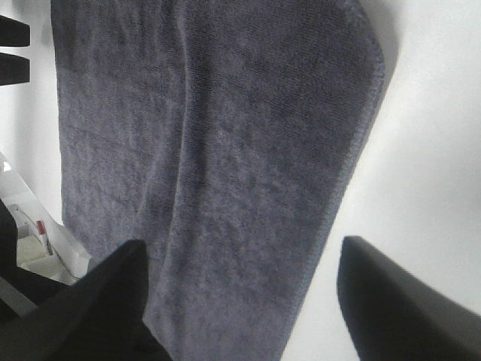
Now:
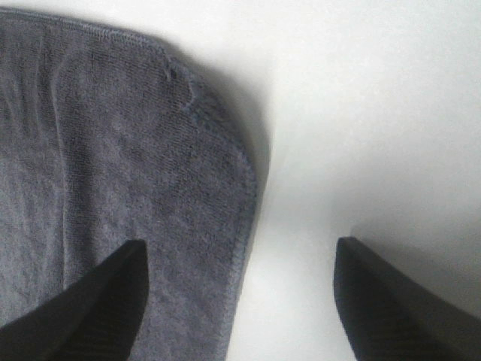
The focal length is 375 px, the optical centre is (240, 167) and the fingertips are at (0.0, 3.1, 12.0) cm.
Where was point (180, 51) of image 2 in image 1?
out of view
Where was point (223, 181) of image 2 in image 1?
[348, 82]
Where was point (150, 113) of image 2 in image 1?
[279, 27]
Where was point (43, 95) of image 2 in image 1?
[167, 19]
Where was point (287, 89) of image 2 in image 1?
out of view
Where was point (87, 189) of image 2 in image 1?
[205, 100]
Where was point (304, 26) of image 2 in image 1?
out of view
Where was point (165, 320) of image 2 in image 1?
[273, 207]
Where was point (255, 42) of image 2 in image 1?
out of view
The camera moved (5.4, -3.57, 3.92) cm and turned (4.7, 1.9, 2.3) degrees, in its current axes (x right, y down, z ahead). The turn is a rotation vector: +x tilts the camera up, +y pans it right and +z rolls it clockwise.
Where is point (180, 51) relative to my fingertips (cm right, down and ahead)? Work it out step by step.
In image 1: out of view, so can't triangulate
Estimated depth ≈ 16.0 cm
Right of the camera = (x - centre x) * depth / focal length = (180 - 240) * 16.0 / 375 = -2.6 cm
Down from the camera = (y - centre y) * depth / focal length = (51 - 167) * 16.0 / 375 = -4.9 cm
Offset = (right, down, depth) - fingertips = (-2.6, -4.9, 16.0) - (0.0, 3.1, 12.0) = (-2.6, -8.0, 4.0) cm
If I closed now, would that point be between the fingertips? no
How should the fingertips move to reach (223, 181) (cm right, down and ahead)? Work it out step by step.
In image 1: (348, 82)
Lens distortion: small
Without the rotation = (348, 82) rotated by (-4.7, -1.9, -2.3) degrees = (330, 111)
Parallax in x = 330 - 223 = 107 px
Pixels from centre = 330 - 240 = 90 px
Depth = (focal length * move right - pixels from centre * move ahead) / parallax = (375 * 5.4 - 90 * 3.92) / 107 = (2025 - 352.8) / 107 = 1672.2 / 107 = 15.6 cm
Right of the camera = (x - centre x) * depth / focal length = (223 - 240) * 15.6 / 375 = -0.7 cm
Down from the camera = (y - centre y) * depth / focal length = (181 - 167) * 15.6 / 375 = 0.6 cm
Offset = (right, down, depth) - fingertips = (-0.7, 0.6, 15.6) - (0.0, 3.1, 12.0) = (-0.7, -2.5, 3.6) cm
If I closed now, would that point be between the fingertips? no
